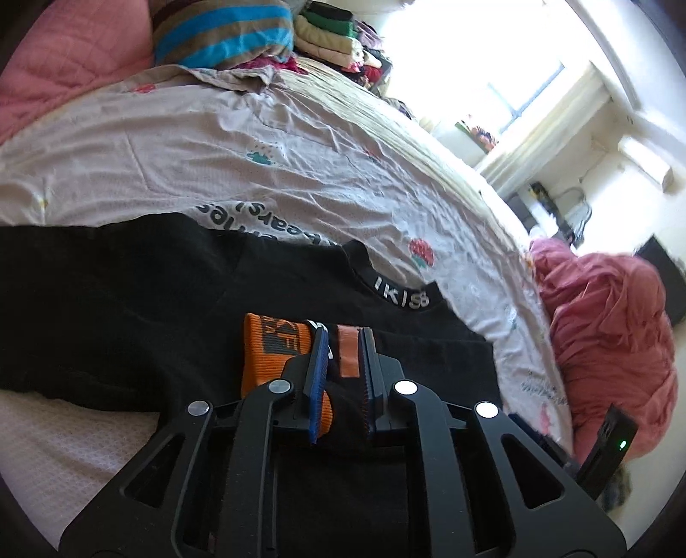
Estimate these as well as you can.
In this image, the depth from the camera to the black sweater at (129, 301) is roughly 13.2 cm.
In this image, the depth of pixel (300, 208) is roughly 30.7 cm.
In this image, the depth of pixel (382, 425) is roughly 6.4 cm.
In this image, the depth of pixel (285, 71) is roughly 73.6 cm.
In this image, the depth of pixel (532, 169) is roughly 230.3 cm.
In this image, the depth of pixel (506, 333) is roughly 44.4 cm.
